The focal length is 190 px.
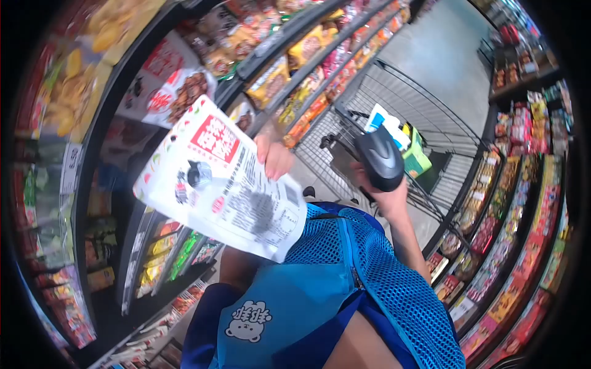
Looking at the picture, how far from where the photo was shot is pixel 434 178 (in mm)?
754

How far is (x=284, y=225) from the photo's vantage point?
11.25 inches

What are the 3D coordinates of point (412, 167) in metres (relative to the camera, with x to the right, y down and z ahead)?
(0.589, -0.067, 0.800)

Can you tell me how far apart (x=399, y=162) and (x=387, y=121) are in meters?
0.756

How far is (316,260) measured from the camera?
276mm

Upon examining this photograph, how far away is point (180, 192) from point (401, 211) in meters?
0.331

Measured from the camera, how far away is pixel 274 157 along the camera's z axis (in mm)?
299

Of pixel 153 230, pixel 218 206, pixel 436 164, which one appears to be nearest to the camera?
pixel 218 206

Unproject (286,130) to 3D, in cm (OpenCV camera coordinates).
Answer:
(-3.7, -25.8, 92.5)

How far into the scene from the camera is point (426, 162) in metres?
0.767

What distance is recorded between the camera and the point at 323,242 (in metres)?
0.310

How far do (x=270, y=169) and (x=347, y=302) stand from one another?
221 mm

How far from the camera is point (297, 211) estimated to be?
302 millimetres

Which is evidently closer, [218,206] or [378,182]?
[218,206]

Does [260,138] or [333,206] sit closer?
[260,138]

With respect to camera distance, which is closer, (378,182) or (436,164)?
(378,182)

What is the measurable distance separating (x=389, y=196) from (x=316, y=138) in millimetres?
1166

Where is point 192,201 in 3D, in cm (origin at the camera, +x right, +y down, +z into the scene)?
(-11.7, 2.3, 19.6)

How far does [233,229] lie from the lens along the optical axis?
0.772 ft

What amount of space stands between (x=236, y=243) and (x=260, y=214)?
0.177 feet

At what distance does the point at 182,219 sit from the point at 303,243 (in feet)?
0.716

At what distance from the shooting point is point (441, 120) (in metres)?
0.669

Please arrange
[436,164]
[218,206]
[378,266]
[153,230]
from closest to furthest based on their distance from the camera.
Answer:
[218,206], [378,266], [153,230], [436,164]
